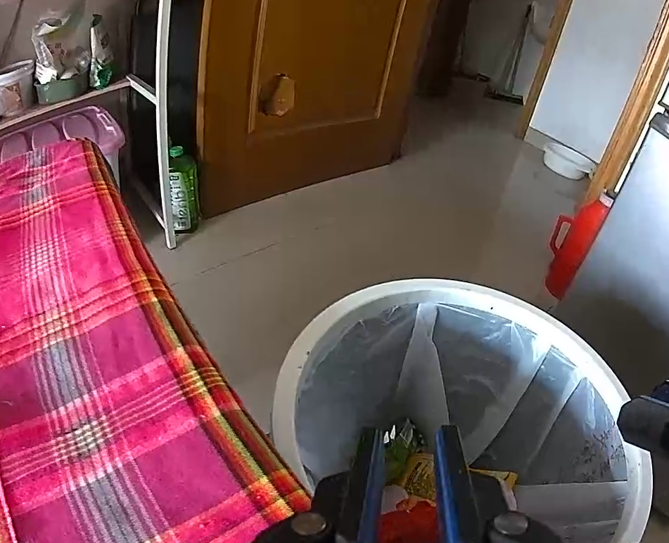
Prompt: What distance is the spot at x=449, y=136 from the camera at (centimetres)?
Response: 206.1 centimetres

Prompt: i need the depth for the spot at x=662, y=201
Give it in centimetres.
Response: 47.0 centimetres

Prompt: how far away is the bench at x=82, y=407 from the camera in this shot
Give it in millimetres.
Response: 161 millimetres

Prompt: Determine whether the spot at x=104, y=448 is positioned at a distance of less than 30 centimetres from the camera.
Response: yes

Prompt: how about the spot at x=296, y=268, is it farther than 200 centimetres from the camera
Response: no

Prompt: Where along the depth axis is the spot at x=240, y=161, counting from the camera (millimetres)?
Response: 1177 millimetres

